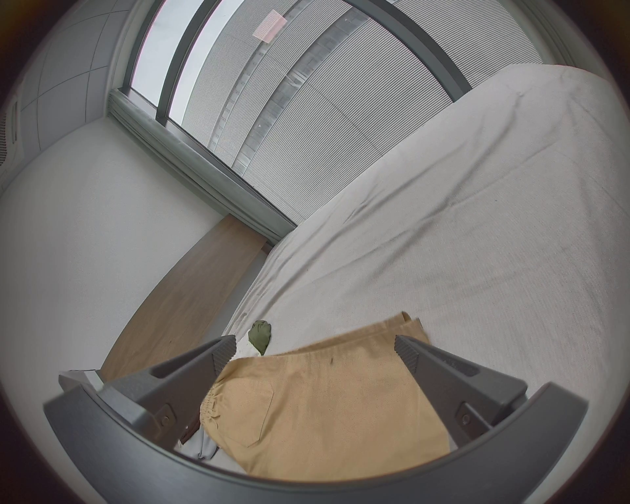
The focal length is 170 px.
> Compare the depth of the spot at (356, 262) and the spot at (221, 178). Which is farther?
the spot at (221, 178)
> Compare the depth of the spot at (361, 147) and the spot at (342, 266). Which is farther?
the spot at (361, 147)
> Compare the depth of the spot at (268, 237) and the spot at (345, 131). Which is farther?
the spot at (268, 237)
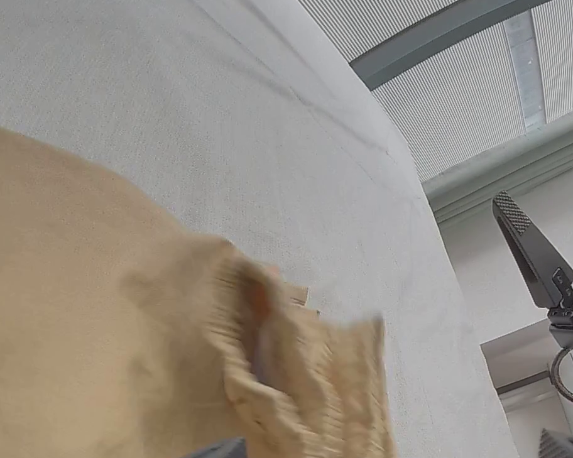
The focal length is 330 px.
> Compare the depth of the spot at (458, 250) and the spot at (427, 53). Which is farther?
the spot at (458, 250)
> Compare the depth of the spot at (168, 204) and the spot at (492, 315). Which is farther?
the spot at (492, 315)
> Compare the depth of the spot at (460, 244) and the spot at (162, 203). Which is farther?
the spot at (460, 244)
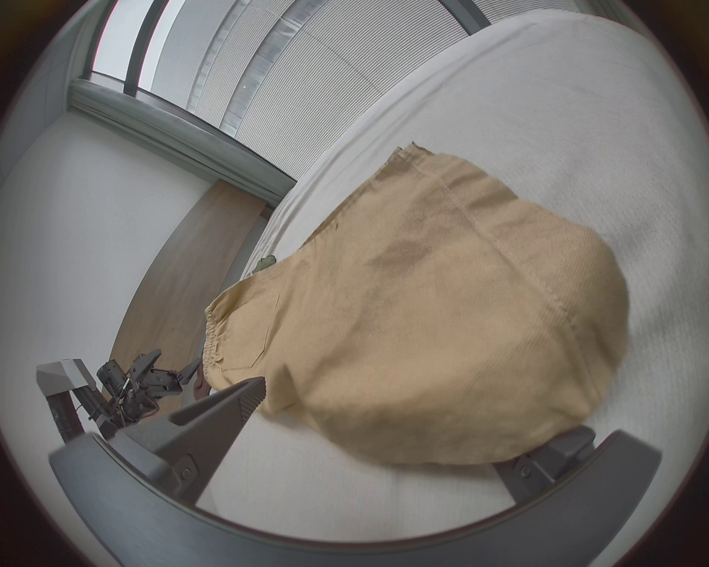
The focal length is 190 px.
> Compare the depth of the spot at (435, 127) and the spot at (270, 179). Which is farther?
the spot at (270, 179)
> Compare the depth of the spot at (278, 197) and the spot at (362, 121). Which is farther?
the spot at (278, 197)
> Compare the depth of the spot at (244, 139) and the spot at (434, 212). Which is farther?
the spot at (244, 139)
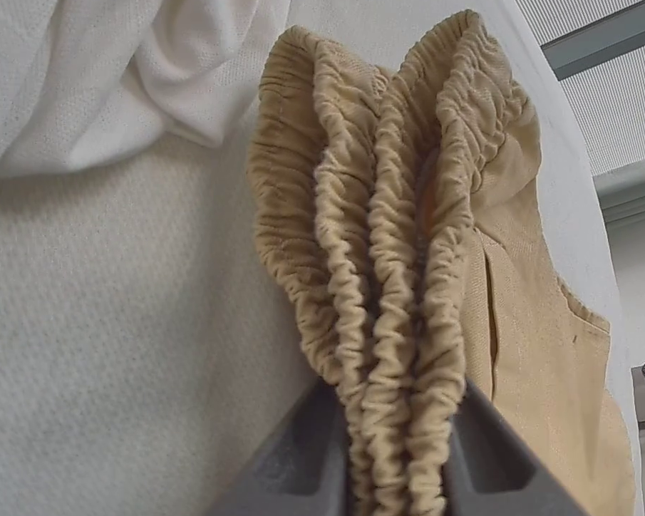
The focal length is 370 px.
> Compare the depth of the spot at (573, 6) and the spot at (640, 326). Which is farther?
the spot at (640, 326)
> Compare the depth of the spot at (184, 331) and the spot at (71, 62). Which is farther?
the spot at (184, 331)
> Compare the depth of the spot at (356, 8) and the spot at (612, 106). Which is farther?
the spot at (612, 106)
